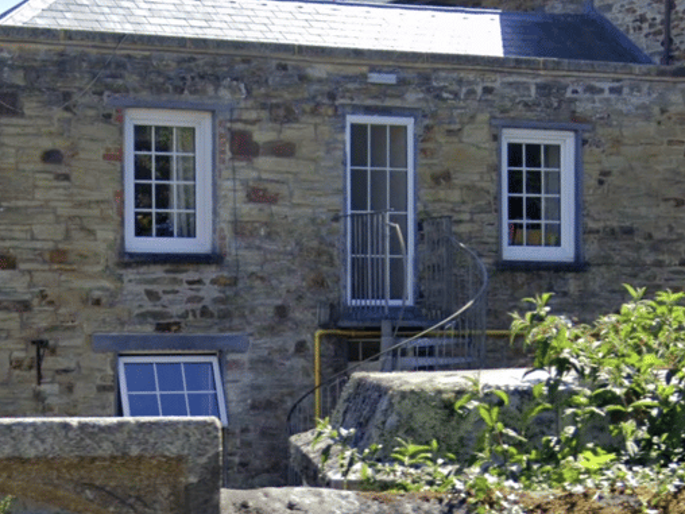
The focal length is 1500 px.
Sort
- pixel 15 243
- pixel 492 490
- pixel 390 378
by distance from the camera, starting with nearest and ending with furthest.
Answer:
1. pixel 492 490
2. pixel 390 378
3. pixel 15 243

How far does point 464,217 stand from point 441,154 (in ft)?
2.21

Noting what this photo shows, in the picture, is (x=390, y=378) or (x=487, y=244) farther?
(x=487, y=244)

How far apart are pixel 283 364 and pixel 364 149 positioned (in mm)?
2295

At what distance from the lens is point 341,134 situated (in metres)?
14.5

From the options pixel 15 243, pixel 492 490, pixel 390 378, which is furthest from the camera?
pixel 15 243

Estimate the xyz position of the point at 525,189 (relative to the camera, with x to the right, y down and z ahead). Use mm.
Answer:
(1856, -686, 15307)

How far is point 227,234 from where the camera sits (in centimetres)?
1410

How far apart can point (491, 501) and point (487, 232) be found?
34.5 ft

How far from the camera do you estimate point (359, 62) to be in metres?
14.5

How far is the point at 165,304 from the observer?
13.9 meters

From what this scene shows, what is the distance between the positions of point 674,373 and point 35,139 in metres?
8.74

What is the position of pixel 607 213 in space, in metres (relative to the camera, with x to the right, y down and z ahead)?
(2.71, -0.44, 15.44)

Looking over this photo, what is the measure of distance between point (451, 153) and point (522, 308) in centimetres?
178

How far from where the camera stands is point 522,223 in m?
15.3

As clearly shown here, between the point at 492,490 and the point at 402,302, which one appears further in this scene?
the point at 402,302

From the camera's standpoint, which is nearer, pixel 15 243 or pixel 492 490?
pixel 492 490

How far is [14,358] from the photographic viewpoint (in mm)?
13305

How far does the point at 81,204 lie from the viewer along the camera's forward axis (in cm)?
1358

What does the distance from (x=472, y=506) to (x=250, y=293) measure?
9.67 m

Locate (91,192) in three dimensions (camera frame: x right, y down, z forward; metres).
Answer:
(-2.30, -0.59, 13.62)

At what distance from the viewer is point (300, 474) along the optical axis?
271 inches
